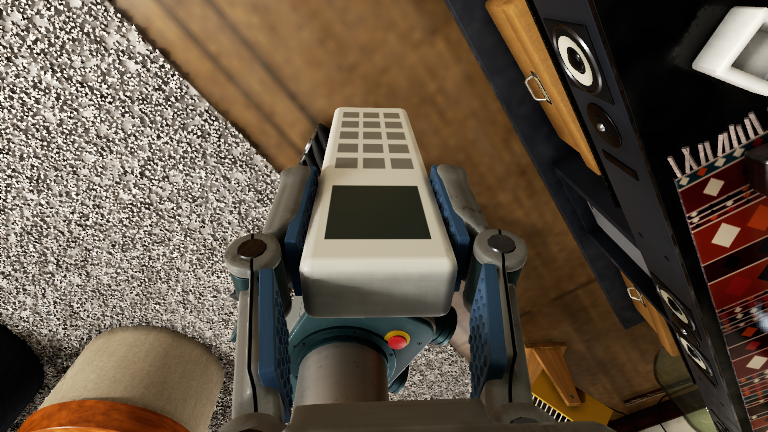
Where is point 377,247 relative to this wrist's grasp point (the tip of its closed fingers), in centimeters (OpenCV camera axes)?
(0.1, 1.1, -3.4)

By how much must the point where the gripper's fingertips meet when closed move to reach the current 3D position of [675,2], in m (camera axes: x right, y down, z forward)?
(0.218, -0.155, 0.132)

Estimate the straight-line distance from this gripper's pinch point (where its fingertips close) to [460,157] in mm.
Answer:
814

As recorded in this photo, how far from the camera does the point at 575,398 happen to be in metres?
1.143

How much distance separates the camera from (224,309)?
3.711 ft

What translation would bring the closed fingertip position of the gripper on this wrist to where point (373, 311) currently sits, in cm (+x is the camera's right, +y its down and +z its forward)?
(0.0, 2.9, -3.2)

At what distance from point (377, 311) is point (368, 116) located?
130 millimetres

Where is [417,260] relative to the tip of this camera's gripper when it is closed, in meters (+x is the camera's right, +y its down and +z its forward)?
(0.012, 0.014, -0.038)

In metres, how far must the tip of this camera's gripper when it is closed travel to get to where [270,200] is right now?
0.856

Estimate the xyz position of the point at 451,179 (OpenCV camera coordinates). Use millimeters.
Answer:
(24, -13, 131)

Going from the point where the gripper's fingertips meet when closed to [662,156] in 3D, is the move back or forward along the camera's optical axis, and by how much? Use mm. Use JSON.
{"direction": "forward", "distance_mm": 199}

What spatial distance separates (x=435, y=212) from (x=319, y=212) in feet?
0.124

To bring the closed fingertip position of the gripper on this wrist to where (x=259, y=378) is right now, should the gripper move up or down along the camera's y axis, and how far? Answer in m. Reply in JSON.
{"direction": "down", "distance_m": 0.035}

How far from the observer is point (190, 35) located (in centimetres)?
73.8

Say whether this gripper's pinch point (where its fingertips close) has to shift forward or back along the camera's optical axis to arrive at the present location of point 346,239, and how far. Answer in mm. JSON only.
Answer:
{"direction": "back", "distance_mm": 31}

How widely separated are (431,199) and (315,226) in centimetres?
4.2

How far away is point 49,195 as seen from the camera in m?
0.895

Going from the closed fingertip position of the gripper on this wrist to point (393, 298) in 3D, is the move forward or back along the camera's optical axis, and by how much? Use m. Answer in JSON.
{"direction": "back", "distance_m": 0.034}

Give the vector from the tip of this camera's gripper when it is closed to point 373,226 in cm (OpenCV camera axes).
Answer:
(0.0, 0.5, -2.5)

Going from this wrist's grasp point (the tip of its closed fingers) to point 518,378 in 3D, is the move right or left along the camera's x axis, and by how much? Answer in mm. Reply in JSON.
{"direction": "right", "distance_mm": 32}
